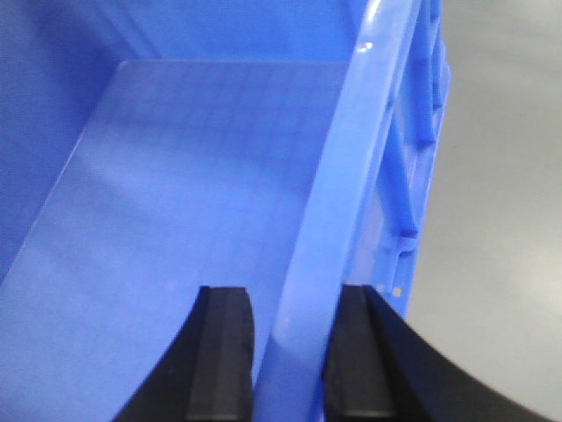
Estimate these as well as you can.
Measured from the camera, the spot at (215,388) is 0.074 metres away.
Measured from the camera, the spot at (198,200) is 0.325 metres away.
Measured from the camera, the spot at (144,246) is 0.320 metres away.
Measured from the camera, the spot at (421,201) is 0.405 metres away.
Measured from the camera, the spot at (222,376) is 0.078 metres away.
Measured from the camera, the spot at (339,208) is 0.103 metres away.
